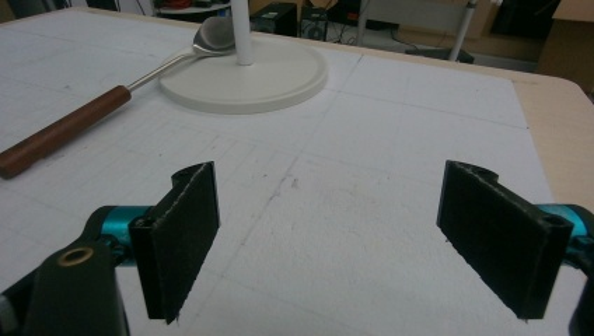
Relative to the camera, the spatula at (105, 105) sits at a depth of 11.2 inches.
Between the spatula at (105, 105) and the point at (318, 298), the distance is 10.2 inches.
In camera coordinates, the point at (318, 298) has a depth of 6.5 inches.
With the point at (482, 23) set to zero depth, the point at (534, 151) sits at -70.4 inches.
